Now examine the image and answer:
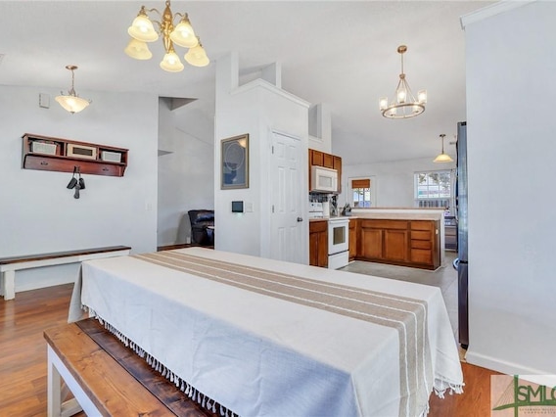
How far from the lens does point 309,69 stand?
3879 mm

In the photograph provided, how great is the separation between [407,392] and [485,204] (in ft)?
5.22

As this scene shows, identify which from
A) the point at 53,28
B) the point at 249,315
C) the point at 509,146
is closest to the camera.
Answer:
the point at 249,315

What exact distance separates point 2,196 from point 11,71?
4.55 ft

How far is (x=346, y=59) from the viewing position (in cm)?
360

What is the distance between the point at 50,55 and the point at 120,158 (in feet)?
5.16

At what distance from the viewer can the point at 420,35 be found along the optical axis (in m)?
3.06

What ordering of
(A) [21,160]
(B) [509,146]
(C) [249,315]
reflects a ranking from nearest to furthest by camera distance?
(C) [249,315]
(B) [509,146]
(A) [21,160]

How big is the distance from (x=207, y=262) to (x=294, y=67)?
10.5 feet

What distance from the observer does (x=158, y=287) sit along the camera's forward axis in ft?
3.48

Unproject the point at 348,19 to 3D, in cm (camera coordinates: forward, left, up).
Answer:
(271, -69, 184)

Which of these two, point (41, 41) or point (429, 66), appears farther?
point (429, 66)

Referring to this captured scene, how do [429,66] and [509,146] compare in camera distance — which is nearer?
[509,146]

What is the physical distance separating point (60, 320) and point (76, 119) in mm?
2622

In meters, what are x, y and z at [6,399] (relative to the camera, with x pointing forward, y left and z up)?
(1.51, 1.47, -1.04)

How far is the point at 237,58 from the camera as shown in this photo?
3.31 m

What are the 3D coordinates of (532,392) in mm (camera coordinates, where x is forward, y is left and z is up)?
(1579, -1445, -1040)

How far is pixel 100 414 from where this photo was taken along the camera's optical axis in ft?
2.89

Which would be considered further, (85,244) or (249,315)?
(85,244)

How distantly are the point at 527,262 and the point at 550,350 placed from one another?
50 centimetres

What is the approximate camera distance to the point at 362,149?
8.05 metres

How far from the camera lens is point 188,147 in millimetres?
6985

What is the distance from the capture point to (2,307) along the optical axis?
2835mm
